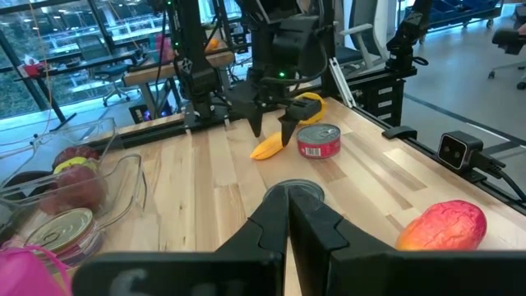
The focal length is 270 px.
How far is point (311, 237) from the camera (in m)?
0.072
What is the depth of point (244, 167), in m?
0.522
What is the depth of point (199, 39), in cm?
61.1
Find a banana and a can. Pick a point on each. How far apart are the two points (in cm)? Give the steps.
Banana: at (269, 147), depth ≈ 52.7 cm
Can: at (318, 136), depth ≈ 50.7 cm
Offset in the image plane ≈ 9.6 cm
Depth offset = 52.7 - 50.7 = 2.0 cm
Distance = √(offset in the image plane² + depth offset²) = √(9.6² + 2.0²) = 9.8 cm
